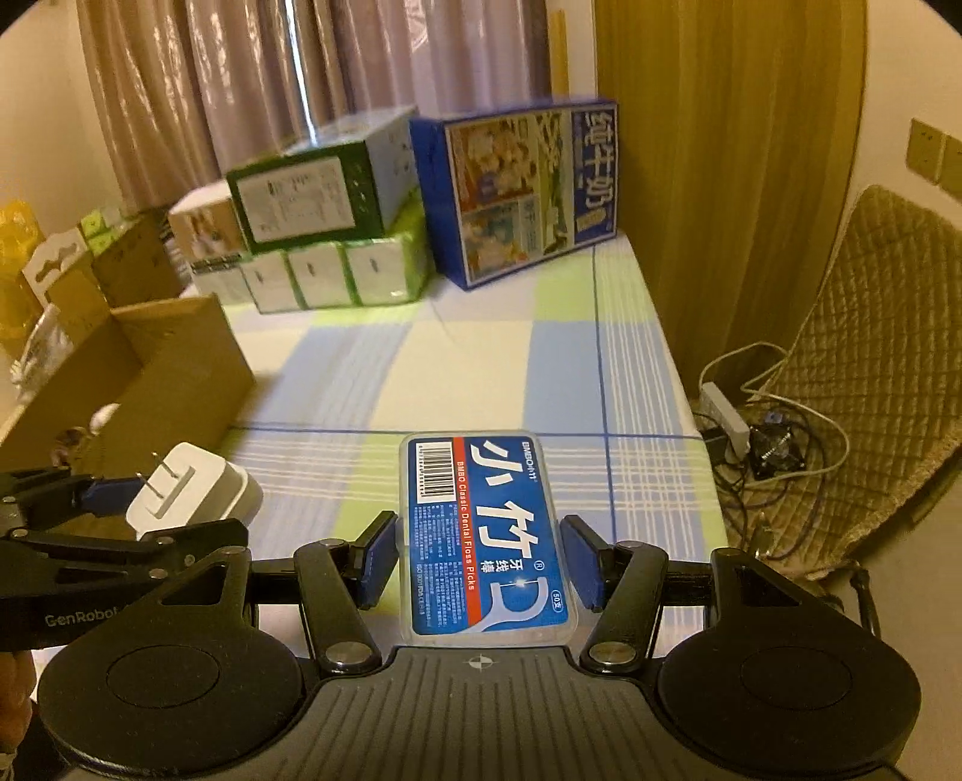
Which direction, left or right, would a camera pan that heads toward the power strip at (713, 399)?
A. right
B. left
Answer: A. right
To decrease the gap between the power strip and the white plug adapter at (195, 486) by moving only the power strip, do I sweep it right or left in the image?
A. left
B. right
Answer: A. left
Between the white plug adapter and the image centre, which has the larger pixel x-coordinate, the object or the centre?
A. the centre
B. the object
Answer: A. the centre
